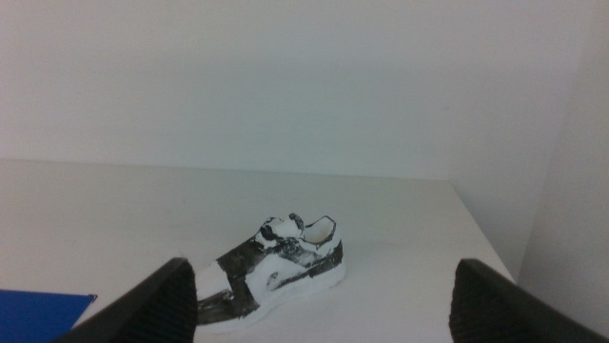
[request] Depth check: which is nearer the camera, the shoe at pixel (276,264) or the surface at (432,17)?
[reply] the shoe at pixel (276,264)
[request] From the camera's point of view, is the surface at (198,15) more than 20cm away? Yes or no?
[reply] yes
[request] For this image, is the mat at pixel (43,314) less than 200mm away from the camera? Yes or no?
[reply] no
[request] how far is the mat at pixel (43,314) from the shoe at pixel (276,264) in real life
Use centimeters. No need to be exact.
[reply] 21cm
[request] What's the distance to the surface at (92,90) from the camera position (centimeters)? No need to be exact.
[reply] 62cm
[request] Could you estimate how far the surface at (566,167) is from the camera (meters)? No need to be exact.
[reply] 0.61m
